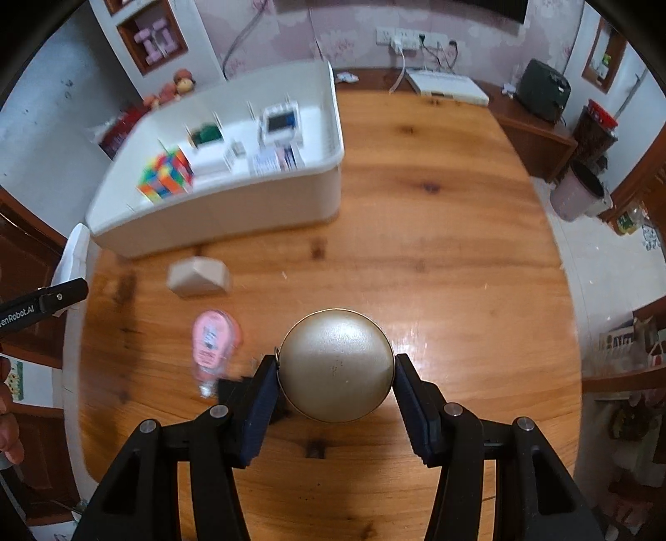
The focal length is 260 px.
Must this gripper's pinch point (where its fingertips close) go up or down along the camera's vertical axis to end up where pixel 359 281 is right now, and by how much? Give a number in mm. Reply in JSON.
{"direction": "up", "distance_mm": 48}

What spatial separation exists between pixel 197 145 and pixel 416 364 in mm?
410

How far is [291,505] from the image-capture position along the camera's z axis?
17.2 centimetres

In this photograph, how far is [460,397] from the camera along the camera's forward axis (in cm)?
19.3

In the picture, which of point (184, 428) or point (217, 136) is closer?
point (184, 428)

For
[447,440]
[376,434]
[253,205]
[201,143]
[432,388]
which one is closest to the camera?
[447,440]

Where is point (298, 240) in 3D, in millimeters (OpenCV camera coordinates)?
(-39, -54, 253)

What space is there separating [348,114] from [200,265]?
1.008 feet

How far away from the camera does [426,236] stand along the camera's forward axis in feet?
0.799

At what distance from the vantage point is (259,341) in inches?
8.79

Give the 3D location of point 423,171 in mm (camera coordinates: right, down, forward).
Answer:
(104, -148, 272)

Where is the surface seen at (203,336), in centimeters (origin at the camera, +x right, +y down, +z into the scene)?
(-12.3, 3.9, 21.1)

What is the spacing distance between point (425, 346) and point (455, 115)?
373 millimetres

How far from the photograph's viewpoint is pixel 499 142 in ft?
0.948

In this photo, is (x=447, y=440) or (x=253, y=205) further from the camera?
(x=253, y=205)

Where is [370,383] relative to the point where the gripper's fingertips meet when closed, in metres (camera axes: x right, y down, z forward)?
(0.013, 0.002, -0.023)

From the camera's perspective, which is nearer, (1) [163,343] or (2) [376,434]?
(2) [376,434]

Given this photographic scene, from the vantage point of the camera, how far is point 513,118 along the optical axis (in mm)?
724

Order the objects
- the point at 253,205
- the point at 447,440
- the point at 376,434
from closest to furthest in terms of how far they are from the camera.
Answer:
1. the point at 447,440
2. the point at 376,434
3. the point at 253,205

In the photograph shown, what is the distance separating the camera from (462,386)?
19.6 cm

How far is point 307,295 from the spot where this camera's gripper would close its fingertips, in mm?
114

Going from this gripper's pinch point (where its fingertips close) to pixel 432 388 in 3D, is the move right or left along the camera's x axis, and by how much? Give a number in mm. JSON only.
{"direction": "right", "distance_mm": 35}

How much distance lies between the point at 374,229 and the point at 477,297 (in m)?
0.122

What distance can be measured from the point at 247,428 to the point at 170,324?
0.224 meters

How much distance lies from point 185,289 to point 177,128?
31.1cm

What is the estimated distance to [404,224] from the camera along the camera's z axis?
0.249 m

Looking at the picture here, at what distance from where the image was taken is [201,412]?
0.671 ft
